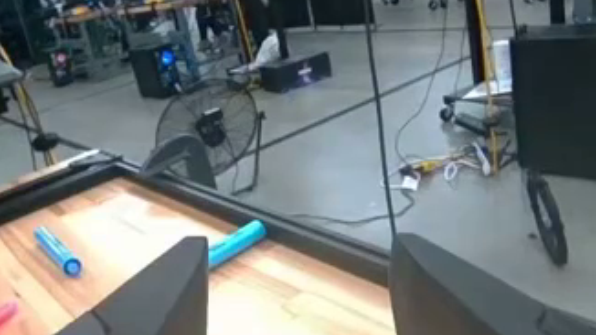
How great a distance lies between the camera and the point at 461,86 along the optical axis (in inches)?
151.25

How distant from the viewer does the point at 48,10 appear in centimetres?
580.5

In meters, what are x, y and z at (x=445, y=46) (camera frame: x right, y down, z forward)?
(1.213, -1.010, 5.055)

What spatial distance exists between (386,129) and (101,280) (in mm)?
2973

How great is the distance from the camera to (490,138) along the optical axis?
2.776 meters

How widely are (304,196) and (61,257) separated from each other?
2.214 meters

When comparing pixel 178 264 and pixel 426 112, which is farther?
pixel 426 112

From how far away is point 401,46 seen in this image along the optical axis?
5334 mm

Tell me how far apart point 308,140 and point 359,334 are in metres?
3.117

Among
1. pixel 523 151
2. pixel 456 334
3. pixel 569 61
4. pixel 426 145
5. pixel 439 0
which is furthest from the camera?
pixel 439 0

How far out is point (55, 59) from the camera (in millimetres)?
6030

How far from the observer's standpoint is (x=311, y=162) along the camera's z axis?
125.03 inches

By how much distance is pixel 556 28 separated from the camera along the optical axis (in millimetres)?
2296

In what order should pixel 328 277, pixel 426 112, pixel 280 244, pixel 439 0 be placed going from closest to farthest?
pixel 328 277 → pixel 280 244 → pixel 426 112 → pixel 439 0

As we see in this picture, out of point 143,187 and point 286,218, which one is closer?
point 286,218

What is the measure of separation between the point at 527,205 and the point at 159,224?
1.952 metres

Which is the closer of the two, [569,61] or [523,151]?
[569,61]

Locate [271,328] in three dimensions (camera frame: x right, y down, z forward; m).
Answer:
(-0.020, 0.114, 0.424)

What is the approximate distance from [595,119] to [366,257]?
2029mm

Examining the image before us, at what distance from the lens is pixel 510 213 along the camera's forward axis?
7.422ft

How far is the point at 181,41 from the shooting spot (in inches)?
211.67

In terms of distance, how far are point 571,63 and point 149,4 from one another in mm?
4228

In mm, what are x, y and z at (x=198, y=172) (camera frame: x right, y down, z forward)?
(-133, 7, 774)
